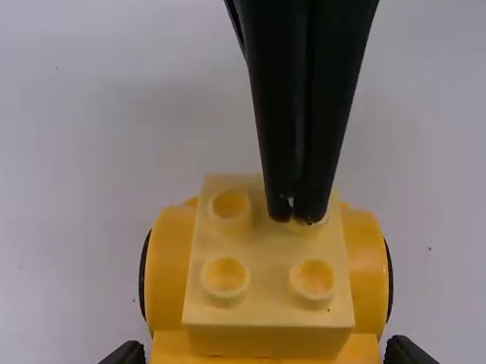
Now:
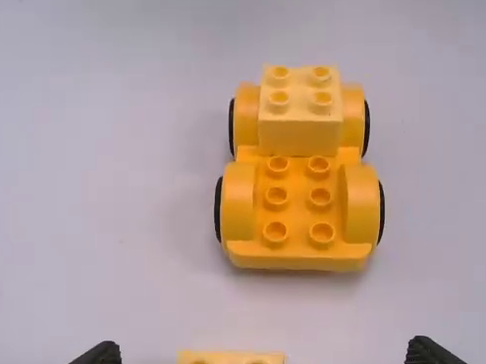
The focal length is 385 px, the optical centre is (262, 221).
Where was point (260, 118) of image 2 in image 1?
[188, 318]
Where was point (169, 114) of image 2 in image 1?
[61, 222]
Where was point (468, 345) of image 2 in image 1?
out of view
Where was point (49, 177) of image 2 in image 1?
out of view
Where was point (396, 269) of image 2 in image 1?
out of view
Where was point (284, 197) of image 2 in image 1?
out of view
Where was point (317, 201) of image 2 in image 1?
out of view
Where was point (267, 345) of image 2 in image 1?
out of view
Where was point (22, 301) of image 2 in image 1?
out of view
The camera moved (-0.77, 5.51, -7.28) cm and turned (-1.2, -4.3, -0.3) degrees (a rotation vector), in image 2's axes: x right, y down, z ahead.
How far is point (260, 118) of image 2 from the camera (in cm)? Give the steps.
In image 1: (188, 318)
Lens distortion: small
With the camera's turn undone = (188, 318) rotated by (1.2, 4.3, 0.3) degrees = (217, 308)
Disparity in y = 308 - 118 = 190 px
Pixels from centre = 308 - 221 = 87 px
Depth = (focal length * move down - pixels from centre * move ahead) / disparity = (385 * 5.51 - 87 * (-7.28)) / 190 = (2121.35 - (-633.36)) / 190 = 2754.71 / 190 = 14.5 cm
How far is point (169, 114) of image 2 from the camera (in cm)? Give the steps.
In image 1: (61, 222)
Lens distortion: small
With the camera's turn undone = (61, 222) rotated by (1.2, 4.3, 0.3) degrees = (96, 213)
Disparity in y = 213 - 114 = 99 px
Pixels from centre = 213 - 221 = -8 px
Depth = (focal length * move down - pixels from centre * move ahead) / disparity = (385 * 5.51 - (-8) * (-7.28)) / 99 = (2121.35 - 58.24) / 99 = 2063.11 / 99 = 20.8 cm
